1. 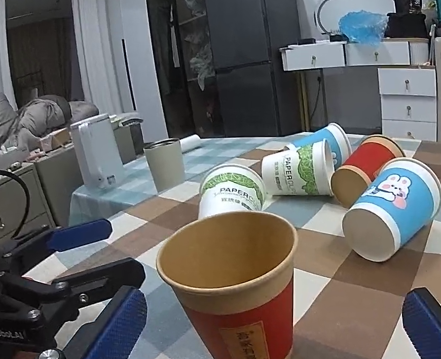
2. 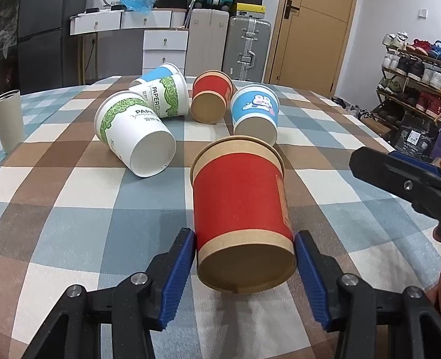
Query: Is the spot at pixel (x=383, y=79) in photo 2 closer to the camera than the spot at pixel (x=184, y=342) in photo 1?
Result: no
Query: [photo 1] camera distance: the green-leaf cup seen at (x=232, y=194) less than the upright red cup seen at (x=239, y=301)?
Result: no
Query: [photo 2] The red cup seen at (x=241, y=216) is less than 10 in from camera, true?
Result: yes
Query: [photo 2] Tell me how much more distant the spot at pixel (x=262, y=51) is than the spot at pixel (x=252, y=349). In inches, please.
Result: 67.8 in
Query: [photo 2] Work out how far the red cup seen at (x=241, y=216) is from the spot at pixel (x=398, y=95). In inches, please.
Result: 96.0 in
